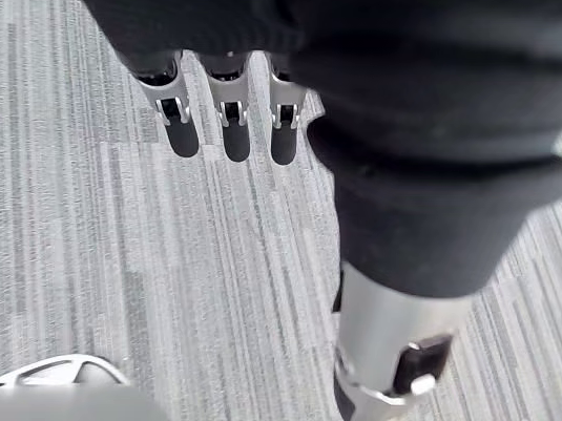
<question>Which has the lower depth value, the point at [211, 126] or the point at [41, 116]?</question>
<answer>The point at [41, 116].</answer>
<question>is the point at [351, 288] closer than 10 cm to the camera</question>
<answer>Yes.</answer>
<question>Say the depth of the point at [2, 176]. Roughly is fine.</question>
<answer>About 49 cm.</answer>
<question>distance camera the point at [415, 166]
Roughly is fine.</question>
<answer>About 5 cm.</answer>
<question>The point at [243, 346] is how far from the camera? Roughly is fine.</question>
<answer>About 60 cm.</answer>
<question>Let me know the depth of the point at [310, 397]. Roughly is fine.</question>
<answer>About 64 cm.</answer>
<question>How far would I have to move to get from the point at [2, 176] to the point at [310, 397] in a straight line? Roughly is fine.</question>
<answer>About 67 cm.</answer>
